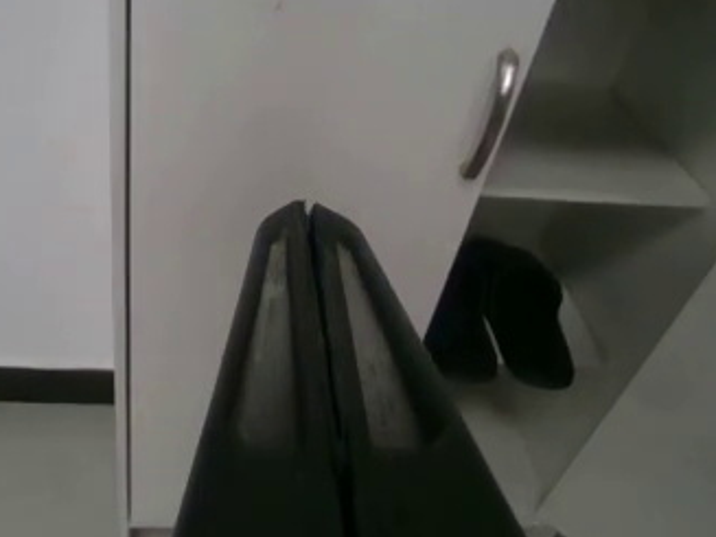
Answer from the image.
Seen from the camera, the spot at pixel x=51, y=316 lies at a depth of 712mm.
The shelf seen at x=592, y=180 has a depth from the camera of 520mm.
The image puts the spot at pixel x=686, y=439 at a depth of 586mm.
The spot at pixel x=145, y=261 has a depth from the camera of 394mm.
The spot at pixel x=58, y=336 appears at a camera distance of 733mm.
The z-distance from the camera to the spot at pixel x=509, y=7 is 345mm.
Between the spot at pixel x=167, y=9 and the shelf seen at x=592, y=180, the distance is 329mm.
The distance between the lens and the spot at pixel x=167, y=9 is 302mm.
